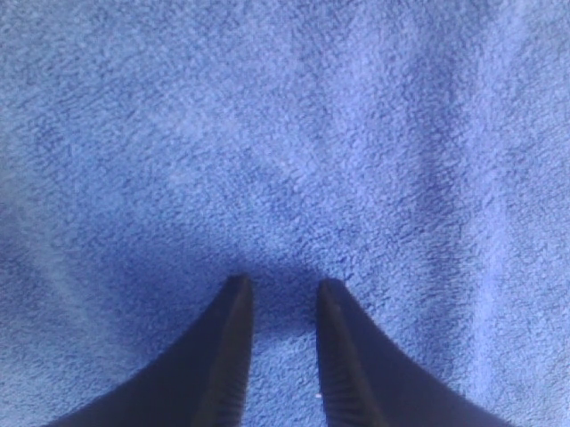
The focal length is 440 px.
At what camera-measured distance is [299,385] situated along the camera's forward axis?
5.08 inches

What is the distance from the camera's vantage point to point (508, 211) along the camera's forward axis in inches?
4.67

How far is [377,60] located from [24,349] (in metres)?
0.111

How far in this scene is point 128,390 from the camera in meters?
0.066

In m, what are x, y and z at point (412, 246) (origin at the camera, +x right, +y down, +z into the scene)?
(0.035, 0.013, 0.118)

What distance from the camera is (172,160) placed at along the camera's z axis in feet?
0.332

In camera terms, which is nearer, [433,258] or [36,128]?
[36,128]

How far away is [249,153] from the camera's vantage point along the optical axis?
10.3 centimetres

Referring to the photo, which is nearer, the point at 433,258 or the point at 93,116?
the point at 93,116

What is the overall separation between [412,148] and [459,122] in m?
0.013

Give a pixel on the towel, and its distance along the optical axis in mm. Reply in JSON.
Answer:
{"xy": [285, 133], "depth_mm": 103}

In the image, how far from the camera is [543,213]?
12.1 cm

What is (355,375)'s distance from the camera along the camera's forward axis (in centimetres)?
7.4

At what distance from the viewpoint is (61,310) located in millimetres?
109

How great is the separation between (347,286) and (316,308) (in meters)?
0.011

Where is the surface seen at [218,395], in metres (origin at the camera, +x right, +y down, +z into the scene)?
(-0.010, 0.030, 0.067)

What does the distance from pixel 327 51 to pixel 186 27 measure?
3.1 cm

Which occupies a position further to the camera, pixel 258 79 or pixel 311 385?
pixel 311 385
